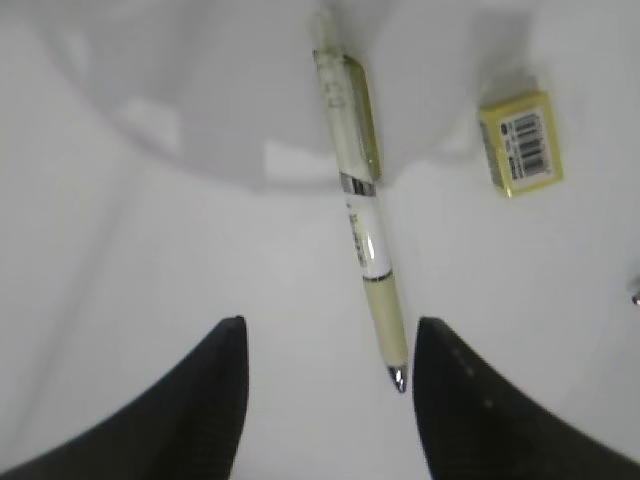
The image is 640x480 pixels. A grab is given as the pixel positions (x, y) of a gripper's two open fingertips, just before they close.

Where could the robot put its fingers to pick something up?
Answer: [[455, 163], [580, 123]]

